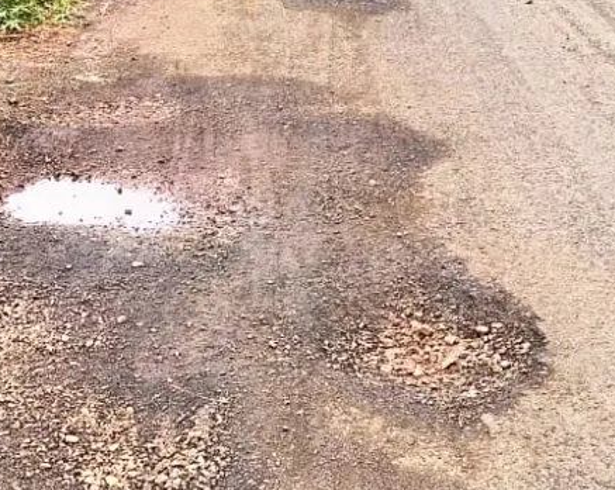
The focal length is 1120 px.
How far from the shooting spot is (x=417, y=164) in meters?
4.85

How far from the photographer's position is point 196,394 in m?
3.32

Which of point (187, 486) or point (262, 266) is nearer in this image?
point (187, 486)

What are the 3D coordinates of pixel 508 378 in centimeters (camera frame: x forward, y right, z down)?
(347, 60, 39)

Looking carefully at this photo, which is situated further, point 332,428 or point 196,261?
point 196,261

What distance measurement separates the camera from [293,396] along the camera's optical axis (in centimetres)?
333

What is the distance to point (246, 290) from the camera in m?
3.87

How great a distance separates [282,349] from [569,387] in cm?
85

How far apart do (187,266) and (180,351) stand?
1.82 feet

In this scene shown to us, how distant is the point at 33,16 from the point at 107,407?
430 cm

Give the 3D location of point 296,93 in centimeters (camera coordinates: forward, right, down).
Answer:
(563, -6, -76)

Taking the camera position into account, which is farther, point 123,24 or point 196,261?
point 123,24

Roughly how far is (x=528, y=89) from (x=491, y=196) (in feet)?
4.25

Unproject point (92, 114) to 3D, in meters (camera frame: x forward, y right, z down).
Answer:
(5.43, -1.06, -0.64)

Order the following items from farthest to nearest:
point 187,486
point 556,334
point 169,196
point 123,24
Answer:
point 123,24
point 169,196
point 556,334
point 187,486

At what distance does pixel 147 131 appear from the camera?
205 inches

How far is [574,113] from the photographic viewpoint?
5.36m

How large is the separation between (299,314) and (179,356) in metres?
0.45

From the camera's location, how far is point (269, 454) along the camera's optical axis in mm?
3085

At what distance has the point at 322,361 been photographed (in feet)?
11.5

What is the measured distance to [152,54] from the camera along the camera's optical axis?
6.27 m

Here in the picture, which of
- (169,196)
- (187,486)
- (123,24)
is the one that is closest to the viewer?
(187,486)

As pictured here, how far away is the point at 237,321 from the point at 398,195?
1166 mm
